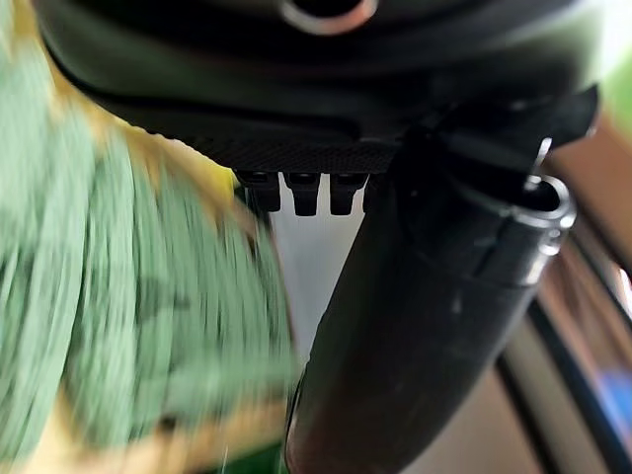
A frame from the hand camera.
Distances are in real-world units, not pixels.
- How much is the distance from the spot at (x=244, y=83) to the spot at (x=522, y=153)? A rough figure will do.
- roughly 0.04 m
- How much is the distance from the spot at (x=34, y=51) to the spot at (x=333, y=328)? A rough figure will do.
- roughly 0.38 m
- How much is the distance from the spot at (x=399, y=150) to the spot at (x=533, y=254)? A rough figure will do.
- roughly 0.03 m
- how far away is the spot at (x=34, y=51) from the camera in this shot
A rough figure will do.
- roughly 0.26 m
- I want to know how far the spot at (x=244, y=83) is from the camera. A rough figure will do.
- roughly 0.05 m
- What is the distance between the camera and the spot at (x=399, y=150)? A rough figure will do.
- roughly 0.06 m
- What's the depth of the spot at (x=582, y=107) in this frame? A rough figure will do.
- roughly 0.05 m
